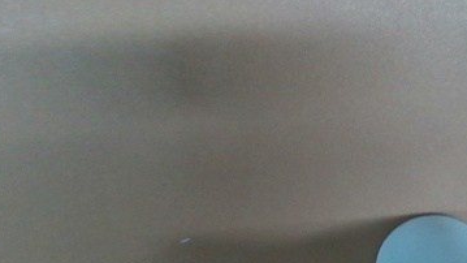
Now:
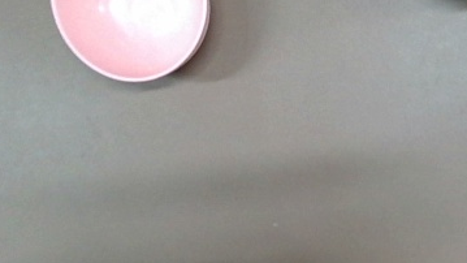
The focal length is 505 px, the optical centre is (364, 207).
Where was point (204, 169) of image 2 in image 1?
[7, 136]
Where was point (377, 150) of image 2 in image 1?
[391, 112]
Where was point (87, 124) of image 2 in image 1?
out of view
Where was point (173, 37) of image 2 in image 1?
out of view
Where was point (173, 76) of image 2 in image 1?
out of view
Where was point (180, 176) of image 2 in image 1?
out of view
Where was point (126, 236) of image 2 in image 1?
out of view
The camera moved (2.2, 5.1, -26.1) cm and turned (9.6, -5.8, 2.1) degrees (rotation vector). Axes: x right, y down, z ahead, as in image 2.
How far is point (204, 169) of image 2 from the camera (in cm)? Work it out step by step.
Match in image 1: (7, 136)
Lens distortion: too large to triangulate
Depth: about 50.3 cm
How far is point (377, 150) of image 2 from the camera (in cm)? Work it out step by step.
Match in image 1: (391, 112)
Lens distortion: small
Corrected for the turn = (391, 112) rotated by (-9.6, 5.8, -2.1) degrees = (440, 195)
Disparity in x = 440 - 377 = 63 px
Pixels from centre = 440 - 364 = 76 px
Depth = (focal length * move right - pixels from centre * move ahead) / disparity = (505 * 2.2 - 76 * (-26.1)) / 63 = (1111 - (-1983.6)) / 63 = 3094.6 / 63 = 49.1 cm
